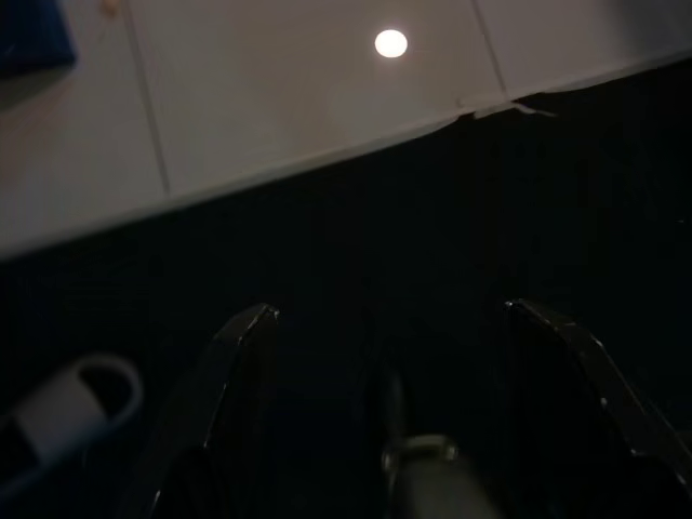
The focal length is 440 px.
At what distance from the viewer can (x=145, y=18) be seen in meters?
0.816

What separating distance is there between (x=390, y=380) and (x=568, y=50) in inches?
27.55

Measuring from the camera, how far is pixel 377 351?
26.86 inches

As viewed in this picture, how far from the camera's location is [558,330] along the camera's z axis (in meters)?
0.088

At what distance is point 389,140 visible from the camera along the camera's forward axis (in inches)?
30.33

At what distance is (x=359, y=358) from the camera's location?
0.680m

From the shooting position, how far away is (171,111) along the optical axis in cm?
78.5

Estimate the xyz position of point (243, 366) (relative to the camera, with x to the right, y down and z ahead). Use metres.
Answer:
(-0.020, 0.020, 0.082)

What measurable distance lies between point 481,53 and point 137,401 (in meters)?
0.829

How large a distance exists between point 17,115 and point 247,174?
1.479ft

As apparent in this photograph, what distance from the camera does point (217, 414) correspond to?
7.0 centimetres

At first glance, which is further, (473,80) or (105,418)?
(473,80)

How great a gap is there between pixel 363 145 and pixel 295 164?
123 millimetres

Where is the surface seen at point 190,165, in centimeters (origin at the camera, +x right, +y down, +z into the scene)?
(-27.7, -15.9, 76.1)

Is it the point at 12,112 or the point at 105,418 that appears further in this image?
the point at 12,112

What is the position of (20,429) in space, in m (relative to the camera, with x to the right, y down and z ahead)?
(-0.427, 0.222, 0.564)

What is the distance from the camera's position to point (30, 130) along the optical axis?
31.64 inches

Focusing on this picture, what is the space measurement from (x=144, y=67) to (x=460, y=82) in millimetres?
578

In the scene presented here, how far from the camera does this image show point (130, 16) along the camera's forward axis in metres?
0.803

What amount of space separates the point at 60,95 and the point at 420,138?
66.1cm
